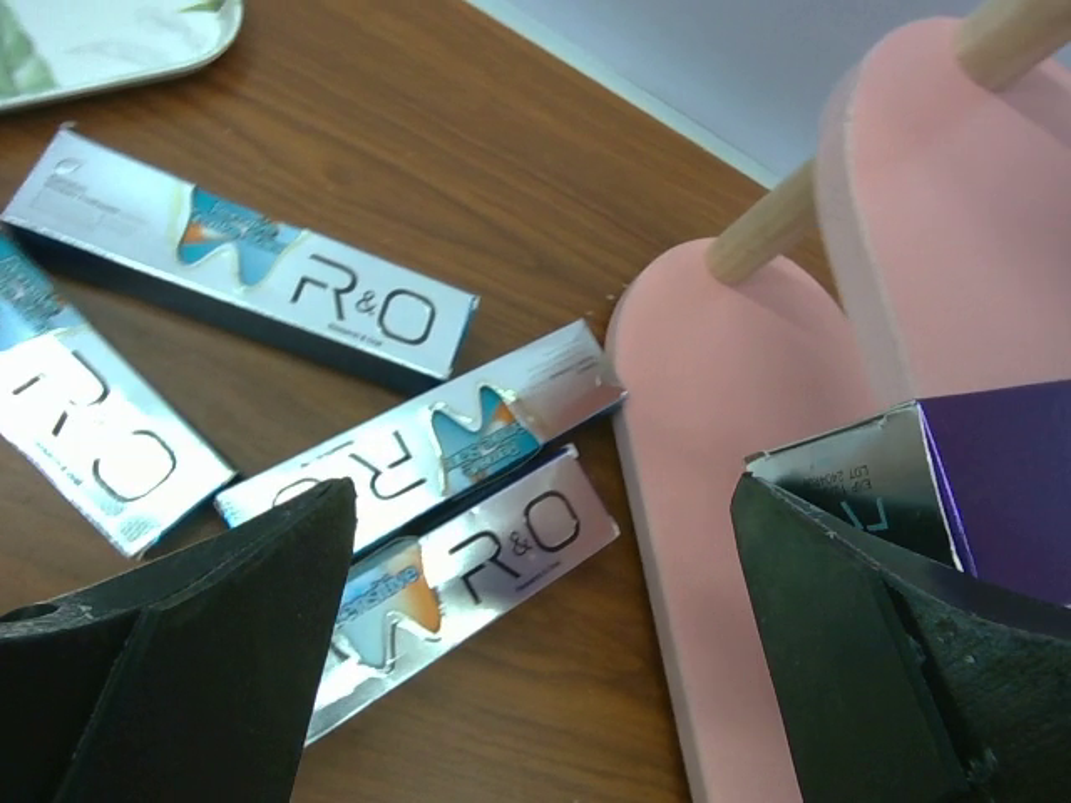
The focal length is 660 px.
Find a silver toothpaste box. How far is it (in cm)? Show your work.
Pixel: (154, 235)
Edge pixels: (214, 323), (259, 213)
Span in pixels = sqrt((259 - 214)**2 + (323 - 213)**2) = 119 px
Actual span ~ 5.3 cm
Distance from the camera = focal length * actual span / span in pixels = 660 * 5.3 / 119 = 29.4 cm
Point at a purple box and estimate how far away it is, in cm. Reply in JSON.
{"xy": [958, 477], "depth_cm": 11.2}
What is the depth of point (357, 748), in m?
0.282
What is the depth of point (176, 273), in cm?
27.0
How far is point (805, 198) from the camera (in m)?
0.314
